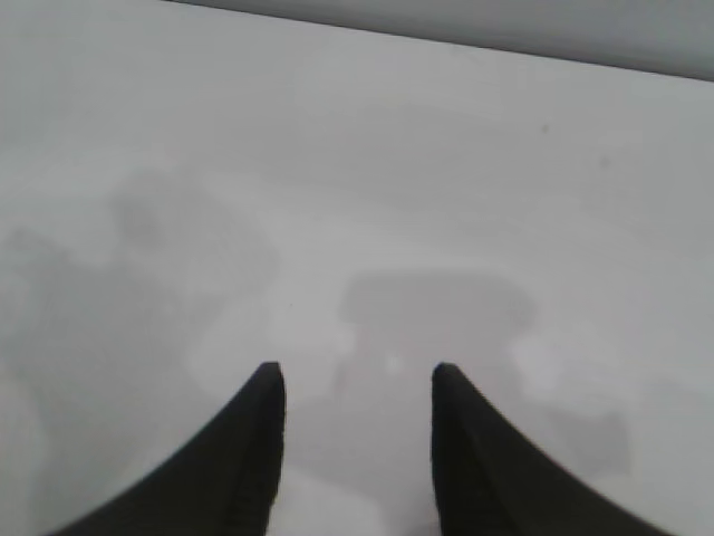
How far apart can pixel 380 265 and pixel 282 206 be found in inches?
2.42

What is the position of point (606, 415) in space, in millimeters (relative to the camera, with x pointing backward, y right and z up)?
(-258, 110, -72)

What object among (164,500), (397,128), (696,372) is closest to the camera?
(164,500)

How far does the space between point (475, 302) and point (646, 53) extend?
0.177 m

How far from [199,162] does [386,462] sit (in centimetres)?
18.4

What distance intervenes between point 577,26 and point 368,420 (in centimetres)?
24.5

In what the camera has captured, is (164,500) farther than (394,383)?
No

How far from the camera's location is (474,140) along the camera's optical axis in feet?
0.968

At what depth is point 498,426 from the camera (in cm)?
9.4

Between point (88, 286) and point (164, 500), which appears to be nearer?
point (164, 500)

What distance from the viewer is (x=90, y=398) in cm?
29.5

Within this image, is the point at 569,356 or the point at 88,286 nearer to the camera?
the point at 569,356

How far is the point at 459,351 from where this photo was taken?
273 mm

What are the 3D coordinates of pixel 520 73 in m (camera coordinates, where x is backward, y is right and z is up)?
(-0.301, 0.084, 0.096)

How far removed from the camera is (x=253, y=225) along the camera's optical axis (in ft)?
0.988

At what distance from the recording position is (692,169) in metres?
0.278

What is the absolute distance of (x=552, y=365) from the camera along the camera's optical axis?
265mm

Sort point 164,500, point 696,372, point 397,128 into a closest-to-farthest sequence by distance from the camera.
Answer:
point 164,500
point 696,372
point 397,128

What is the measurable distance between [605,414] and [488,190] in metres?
0.117

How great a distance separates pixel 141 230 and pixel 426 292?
0.157 m

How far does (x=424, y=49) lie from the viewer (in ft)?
1.023

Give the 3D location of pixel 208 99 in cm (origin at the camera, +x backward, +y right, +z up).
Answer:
(-32.2, -8.5, 8.7)

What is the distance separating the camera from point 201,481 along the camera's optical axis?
0.252ft
